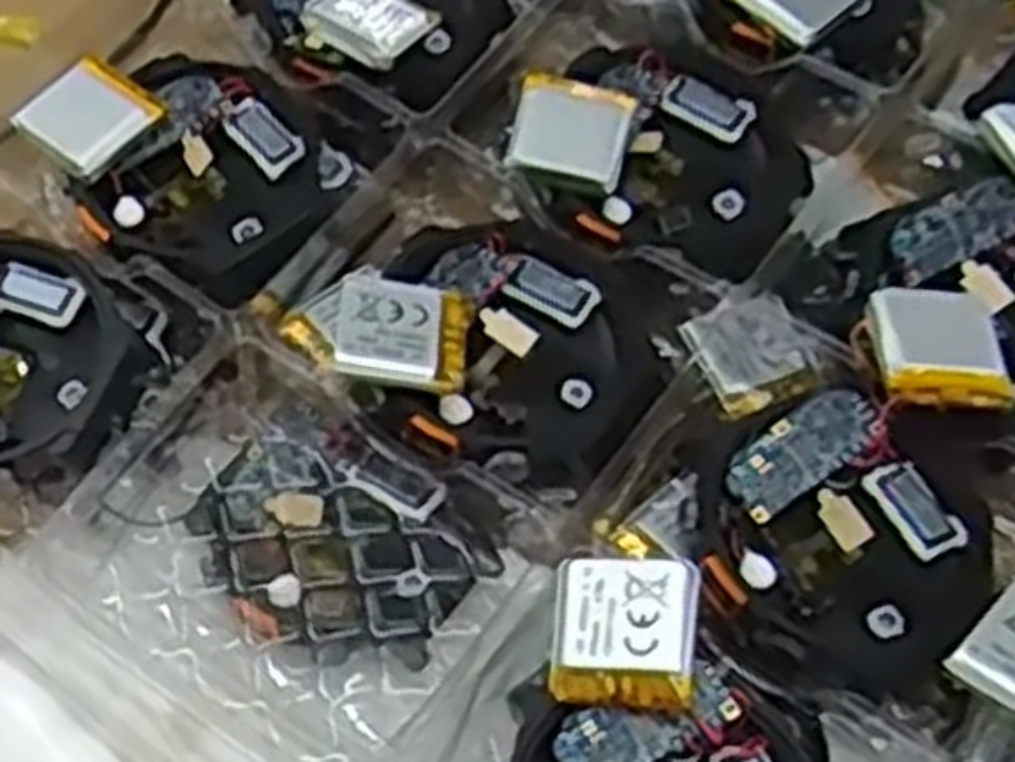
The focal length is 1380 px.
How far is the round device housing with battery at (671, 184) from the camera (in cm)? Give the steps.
Endpoints: (565, 78), (794, 141)
Actual span: about 4.7 cm
Apparent span = sqrt((794 - 565)^2 + (141 - 78)^2) = 238 px
Distance = focal length * actual span / apparent span = 1380 * 4.7 / 238 = 27.3 cm
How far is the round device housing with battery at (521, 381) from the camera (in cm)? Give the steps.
Endpoints: (357, 397), (656, 397)
Actual span: about 5.5 cm
Apparent span = 656 - 357 = 299 px
Distance = focal length * actual span / apparent span = 1380 * 5.5 / 299 = 25.4 cm
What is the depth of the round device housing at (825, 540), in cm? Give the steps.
Endpoints: (849, 383), (847, 692)
Actual span: about 5.2 cm
Apparent span = sqrt((849 - 847)^2 + (692 - 383)^2) = 309 px
Distance = focal length * actual span / apparent span = 1380 * 5.2 / 309 = 23.2 cm
